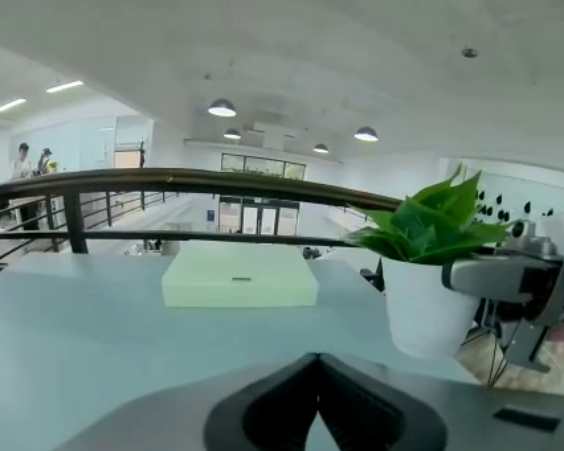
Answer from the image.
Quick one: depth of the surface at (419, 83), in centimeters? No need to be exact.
I'd estimate 310 cm.

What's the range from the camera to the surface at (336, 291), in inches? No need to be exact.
Looks like 20 in.

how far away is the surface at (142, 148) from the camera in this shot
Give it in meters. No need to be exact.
It's about 4.34 m away.

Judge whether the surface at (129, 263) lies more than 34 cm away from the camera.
Yes

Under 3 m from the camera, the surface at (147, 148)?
No

